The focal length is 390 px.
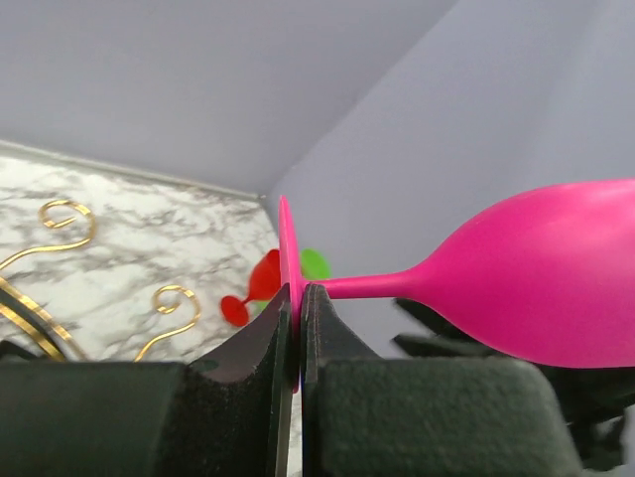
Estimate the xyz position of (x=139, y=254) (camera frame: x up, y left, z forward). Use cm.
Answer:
(-2.1, 33.9, 72.3)

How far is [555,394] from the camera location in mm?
374

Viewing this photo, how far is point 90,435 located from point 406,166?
0.937 metres

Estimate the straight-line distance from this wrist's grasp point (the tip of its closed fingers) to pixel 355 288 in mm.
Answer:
24

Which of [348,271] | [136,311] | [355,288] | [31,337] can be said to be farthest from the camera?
[348,271]

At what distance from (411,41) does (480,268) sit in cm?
92.0

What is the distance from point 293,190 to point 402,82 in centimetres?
40.7

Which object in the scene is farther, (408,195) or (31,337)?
(408,195)

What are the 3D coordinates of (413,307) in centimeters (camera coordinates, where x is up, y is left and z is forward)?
(-6.5, -9.4, 39.6)

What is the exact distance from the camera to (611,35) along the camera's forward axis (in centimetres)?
69.6

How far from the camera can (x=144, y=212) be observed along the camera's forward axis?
794 millimetres

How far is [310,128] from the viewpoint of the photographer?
1.015 metres

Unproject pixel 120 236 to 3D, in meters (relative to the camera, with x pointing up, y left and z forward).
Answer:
(0.014, 0.372, 0.716)

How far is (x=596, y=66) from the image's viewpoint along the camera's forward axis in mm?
705

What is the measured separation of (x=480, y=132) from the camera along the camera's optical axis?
82.1cm

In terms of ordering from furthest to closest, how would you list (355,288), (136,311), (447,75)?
(447,75) > (136,311) > (355,288)

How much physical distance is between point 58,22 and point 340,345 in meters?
0.701

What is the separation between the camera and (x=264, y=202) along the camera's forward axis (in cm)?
117.2

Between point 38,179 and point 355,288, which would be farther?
point 38,179

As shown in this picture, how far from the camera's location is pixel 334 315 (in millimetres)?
108

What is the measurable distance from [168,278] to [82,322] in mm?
180

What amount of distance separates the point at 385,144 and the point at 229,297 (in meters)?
0.518

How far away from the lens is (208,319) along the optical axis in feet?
2.451

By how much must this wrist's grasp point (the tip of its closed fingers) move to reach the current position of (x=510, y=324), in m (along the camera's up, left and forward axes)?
(-0.013, -0.081, 0.001)

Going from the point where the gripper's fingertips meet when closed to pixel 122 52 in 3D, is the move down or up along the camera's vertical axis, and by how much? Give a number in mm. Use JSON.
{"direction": "up", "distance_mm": 334}

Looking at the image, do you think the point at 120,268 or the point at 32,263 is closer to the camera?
the point at 32,263

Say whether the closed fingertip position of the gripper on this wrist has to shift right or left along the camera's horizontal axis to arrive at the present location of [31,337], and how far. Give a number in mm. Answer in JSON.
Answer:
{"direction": "left", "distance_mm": 382}
